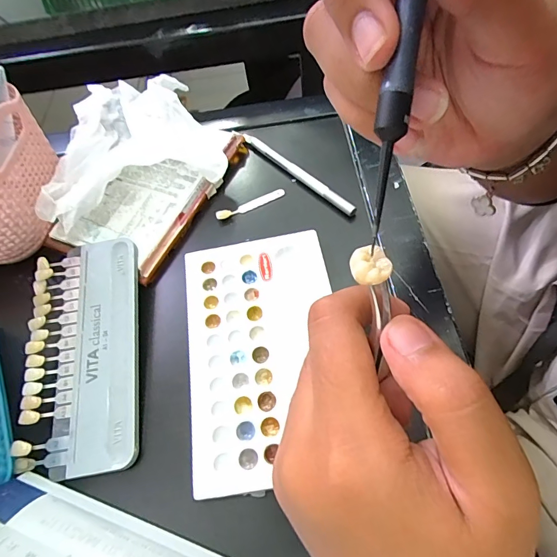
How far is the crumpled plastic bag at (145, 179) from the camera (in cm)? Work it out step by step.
Edge pixels: (163, 74), (97, 242)
Real size ≈ 14.0 cm
Size in pixels = √((163 - 97)² + (242 - 74)²) = 180 px
Focal length ≈ 390 px
Distance from the camera = focal length × real size / size in pixels = 390 × 14.0 / 180 = 30.3 cm
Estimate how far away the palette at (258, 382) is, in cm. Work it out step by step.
Edge pixels: (254, 240), (263, 492)
Real size ≈ 15.2 cm
Size in pixels = √((263 - 254)² + (492 - 240)²) = 252 px
Distance from the camera = focal length × real size / size in pixels = 390 × 15.2 / 252 = 23.5 cm
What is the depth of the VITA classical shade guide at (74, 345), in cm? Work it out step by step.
Edge pixels: (80, 247), (80, 478)
Real size ≈ 14.3 cm
Size in pixels = 478 - 247 = 231 px
Distance from the camera = focal length × real size / size in pixels = 390 × 14.3 / 231 = 24.1 cm
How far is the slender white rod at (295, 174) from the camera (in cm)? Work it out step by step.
Edge pixels: (243, 134), (355, 214)
Real size ≈ 11.0 cm
Size in pixels = √((355 - 243)² + (214 - 134)²) = 138 px
Distance from the camera = focal length × real size / size in pixels = 390 × 11.0 / 138 = 31.1 cm
